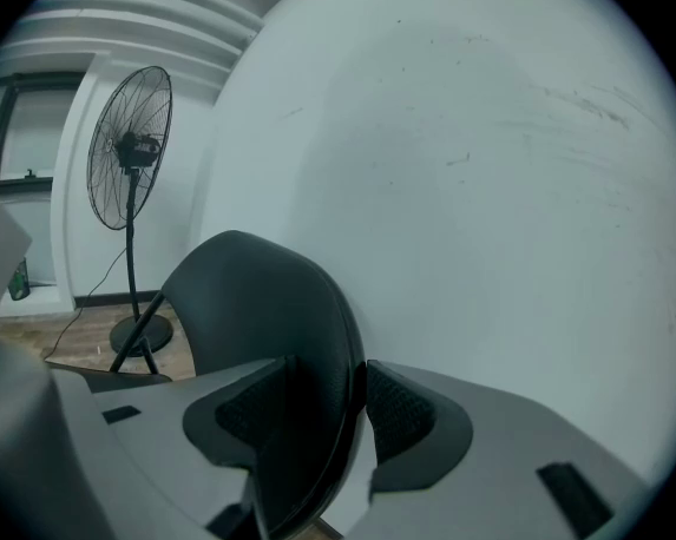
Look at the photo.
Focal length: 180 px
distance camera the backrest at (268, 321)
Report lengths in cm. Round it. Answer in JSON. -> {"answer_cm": 12}
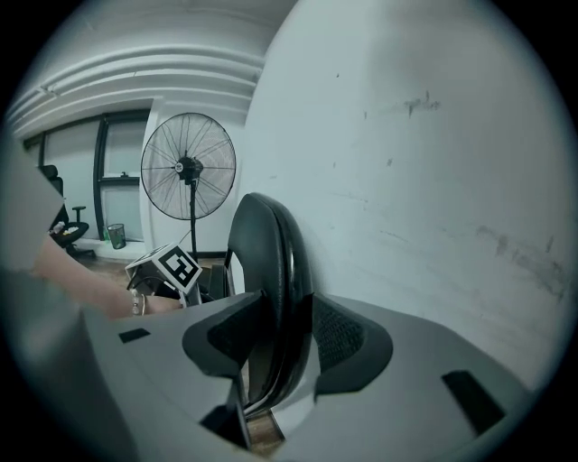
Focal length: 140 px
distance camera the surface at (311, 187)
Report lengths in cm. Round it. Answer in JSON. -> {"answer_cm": 17}
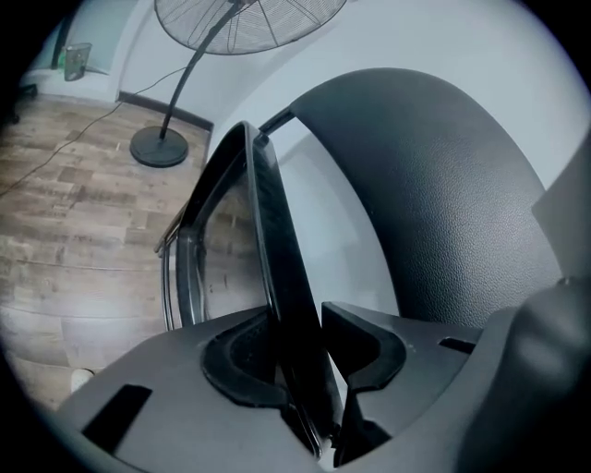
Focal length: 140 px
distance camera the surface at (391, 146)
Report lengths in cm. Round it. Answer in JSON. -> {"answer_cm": 11}
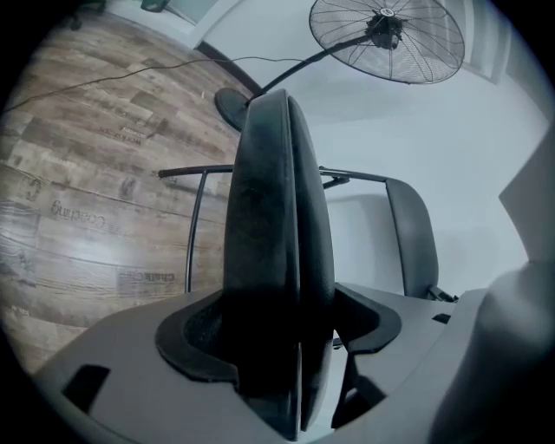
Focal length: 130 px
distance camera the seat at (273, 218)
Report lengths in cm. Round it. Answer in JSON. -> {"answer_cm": 10}
